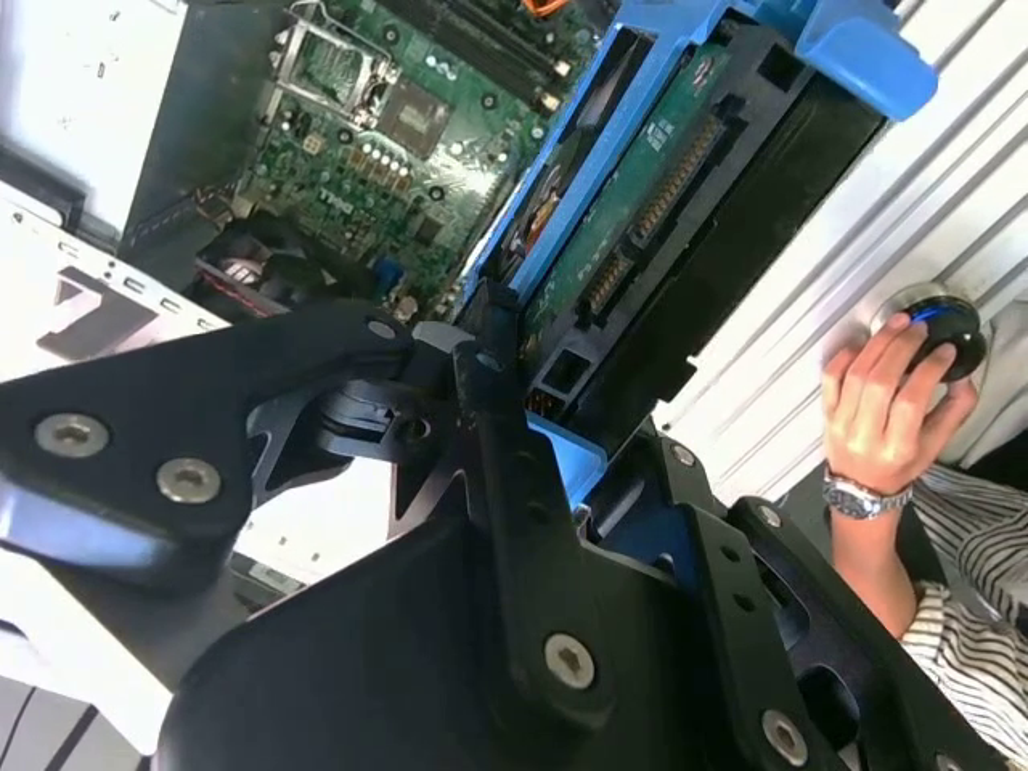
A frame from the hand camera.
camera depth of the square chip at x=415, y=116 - 44 cm
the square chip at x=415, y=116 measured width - 4 cm
